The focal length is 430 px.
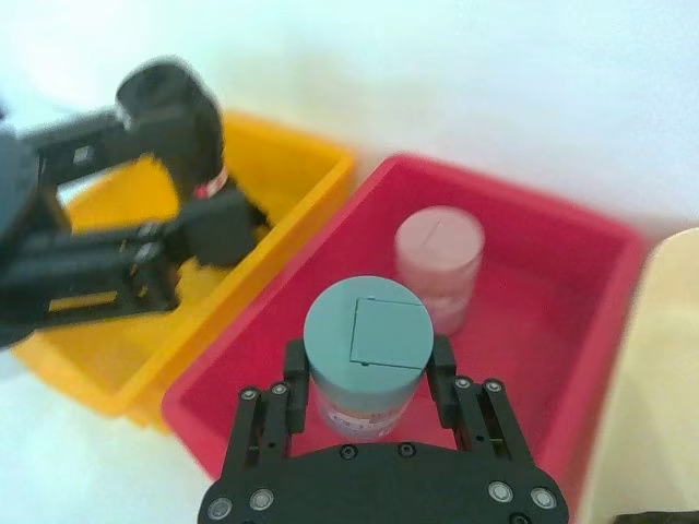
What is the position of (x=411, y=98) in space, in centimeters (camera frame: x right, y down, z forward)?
(4.3, -11.4, 29.9)

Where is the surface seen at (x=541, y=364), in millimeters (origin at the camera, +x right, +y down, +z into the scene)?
(126, 67, 282)

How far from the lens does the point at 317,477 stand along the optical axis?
10.5 centimetres

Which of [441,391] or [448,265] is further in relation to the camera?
[448,265]

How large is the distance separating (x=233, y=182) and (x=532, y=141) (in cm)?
20.8

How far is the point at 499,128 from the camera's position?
0.923 feet

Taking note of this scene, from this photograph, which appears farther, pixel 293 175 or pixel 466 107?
pixel 293 175

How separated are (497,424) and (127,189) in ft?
1.14

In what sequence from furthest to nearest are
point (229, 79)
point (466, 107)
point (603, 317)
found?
point (229, 79), point (466, 107), point (603, 317)

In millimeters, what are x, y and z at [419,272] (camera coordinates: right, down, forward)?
(40, 6, 246)

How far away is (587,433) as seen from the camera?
0.604 feet

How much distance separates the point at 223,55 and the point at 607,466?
0.40 m

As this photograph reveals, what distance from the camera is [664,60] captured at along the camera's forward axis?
0.21 metres

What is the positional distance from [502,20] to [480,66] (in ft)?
0.09

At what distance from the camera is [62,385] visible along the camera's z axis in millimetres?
227

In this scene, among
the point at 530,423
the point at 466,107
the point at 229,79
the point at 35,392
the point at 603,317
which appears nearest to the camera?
the point at 603,317

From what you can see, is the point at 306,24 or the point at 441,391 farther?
the point at 306,24

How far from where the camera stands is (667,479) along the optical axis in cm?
23.5

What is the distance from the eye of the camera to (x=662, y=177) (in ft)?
0.82

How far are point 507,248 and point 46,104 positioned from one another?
63.7cm

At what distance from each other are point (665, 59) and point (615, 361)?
151 millimetres

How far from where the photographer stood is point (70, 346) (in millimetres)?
329

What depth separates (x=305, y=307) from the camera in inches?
11.28
